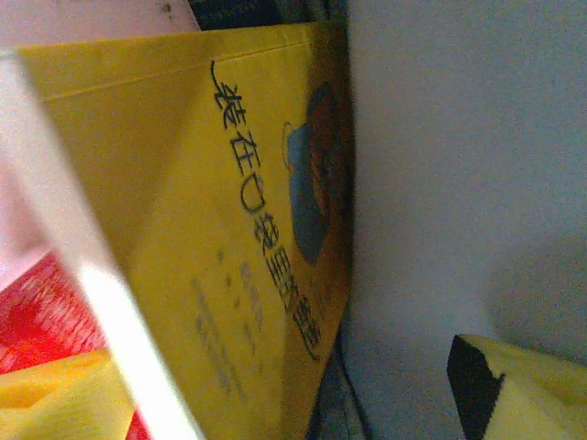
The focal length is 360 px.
The spot at <235, 118> nearer to the lens than the spot at <17, 376>? Yes or no?
=> no
The spot at <83, 91> nearer to the lens than the spot at <182, 64>? Yes or no?
=> yes
Camera-to-spot at <175, 159> range, in inches? Spell it out.
=> three inches
Find the depth of the spot at <514, 399>. Use inches. Spell it out.
=> three inches
